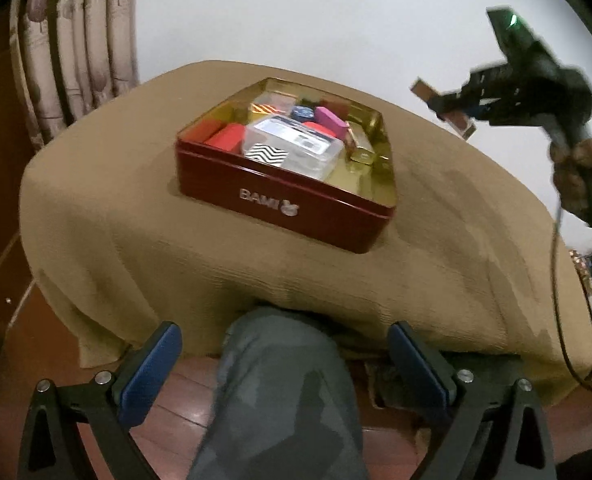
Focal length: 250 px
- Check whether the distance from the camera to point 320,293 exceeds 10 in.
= Nope
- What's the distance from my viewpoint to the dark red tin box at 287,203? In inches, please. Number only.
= 7.1
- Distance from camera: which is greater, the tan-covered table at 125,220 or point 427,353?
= tan-covered table at 125,220
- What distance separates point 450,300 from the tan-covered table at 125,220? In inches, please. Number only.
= 11.9
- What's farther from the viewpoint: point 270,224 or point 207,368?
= point 207,368
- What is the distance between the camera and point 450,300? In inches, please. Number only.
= 7.8
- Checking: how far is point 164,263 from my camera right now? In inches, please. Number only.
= 7.6
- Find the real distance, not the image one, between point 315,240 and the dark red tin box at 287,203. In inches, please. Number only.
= 1.6
